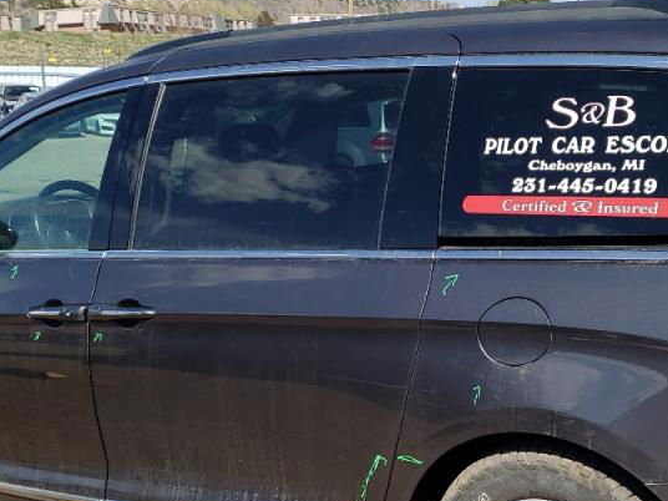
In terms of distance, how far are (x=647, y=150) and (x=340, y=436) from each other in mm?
1154

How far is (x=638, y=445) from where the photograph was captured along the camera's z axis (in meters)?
3.03

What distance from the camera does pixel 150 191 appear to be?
13.9 feet

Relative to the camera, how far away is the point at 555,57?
11.2 ft

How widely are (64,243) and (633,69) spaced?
2082 millimetres

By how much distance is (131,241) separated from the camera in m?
4.25

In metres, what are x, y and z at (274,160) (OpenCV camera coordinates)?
(-0.17, -0.26, 3.97)

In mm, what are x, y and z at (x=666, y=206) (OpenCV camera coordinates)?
(777, -105, 3115)

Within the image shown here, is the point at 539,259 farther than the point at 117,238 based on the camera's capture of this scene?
No

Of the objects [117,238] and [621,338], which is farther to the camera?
[117,238]

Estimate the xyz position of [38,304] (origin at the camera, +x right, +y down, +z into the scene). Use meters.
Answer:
(-0.95, 0.18, 4.43)

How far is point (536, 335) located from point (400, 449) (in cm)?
53

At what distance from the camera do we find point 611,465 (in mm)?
3158

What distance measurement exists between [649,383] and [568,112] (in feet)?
2.38

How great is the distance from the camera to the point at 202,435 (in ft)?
13.2

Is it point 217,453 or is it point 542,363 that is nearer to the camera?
point 542,363

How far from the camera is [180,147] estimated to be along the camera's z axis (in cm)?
423

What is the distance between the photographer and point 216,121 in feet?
13.6

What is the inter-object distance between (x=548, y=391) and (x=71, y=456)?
75.4 inches

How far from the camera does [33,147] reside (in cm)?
477

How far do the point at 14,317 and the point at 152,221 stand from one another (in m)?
0.66
